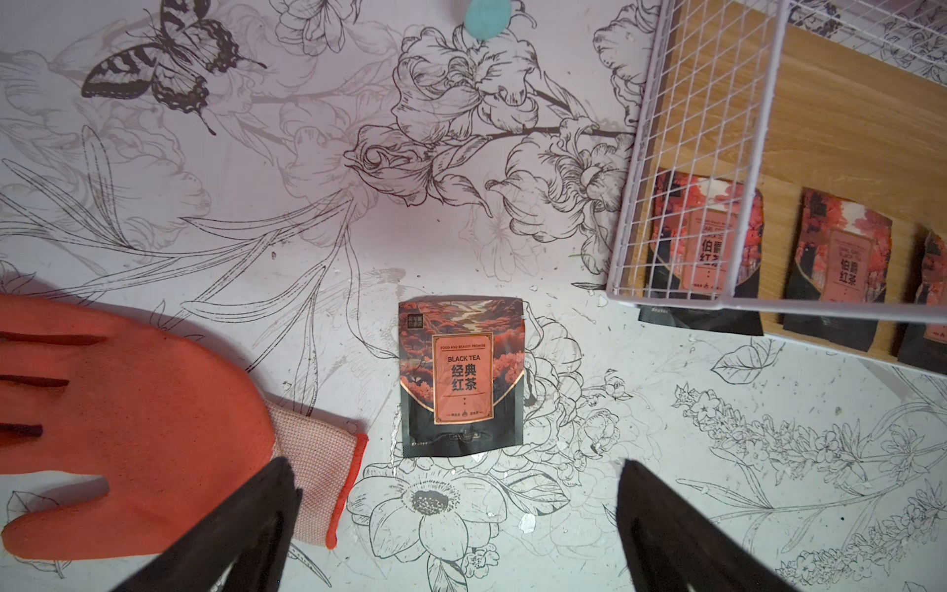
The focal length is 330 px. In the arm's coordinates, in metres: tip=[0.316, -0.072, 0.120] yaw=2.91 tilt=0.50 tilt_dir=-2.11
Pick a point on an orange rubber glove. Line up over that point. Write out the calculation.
Orange rubber glove: pixel (153, 416)
Spot straight below the gripper: (430, 380)
Offset right in the image ≈ -0.145 m
Offset up in the image ≈ -0.009 m
Image right, in the arm's axes = (cos(yaw), sin(yaw)) = (cos(2.91), sin(2.91)) = (-0.973, 0.230)
Image up, in the arm's axes = (-sin(yaw), cos(yaw)) = (-0.230, -0.973)
Move = offset right × image right + offset up × image up = -0.145 × (-0.973, 0.230) + (-0.009) × (-0.230, -0.973) = (0.143, -0.025) m
Goal = tip + move = (0.316, -0.072) + (0.143, -0.025) = (0.459, -0.097) m
Distance to move = √(0.143² + (-0.025)²) = 0.145 m
Lined up to begin with (within 0.02 m)? 0.145 ≥ 0.02, so no
